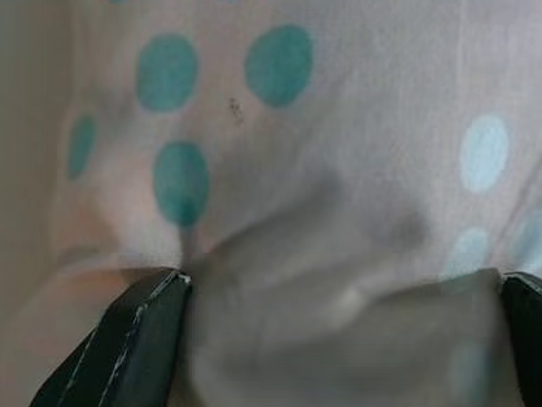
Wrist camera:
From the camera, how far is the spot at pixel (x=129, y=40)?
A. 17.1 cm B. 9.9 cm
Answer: B
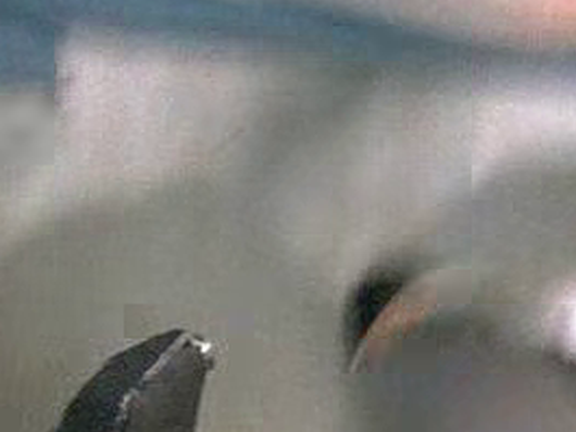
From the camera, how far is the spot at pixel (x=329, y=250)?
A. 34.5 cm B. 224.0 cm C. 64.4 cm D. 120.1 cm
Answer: C
